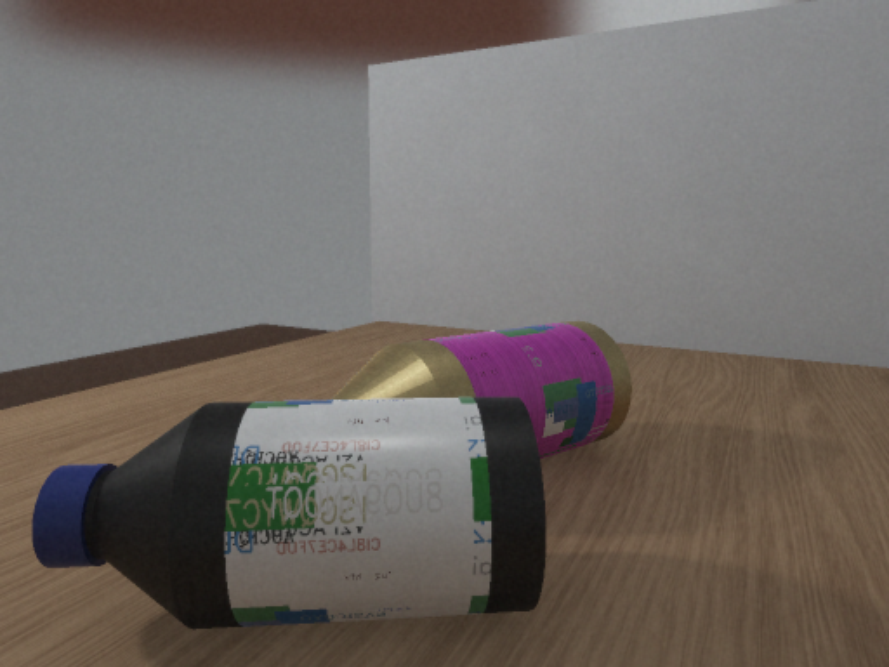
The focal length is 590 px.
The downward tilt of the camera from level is 10°.
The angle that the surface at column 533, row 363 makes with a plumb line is 43°.
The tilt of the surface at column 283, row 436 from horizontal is 29°.
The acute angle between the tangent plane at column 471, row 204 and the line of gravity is 0°.
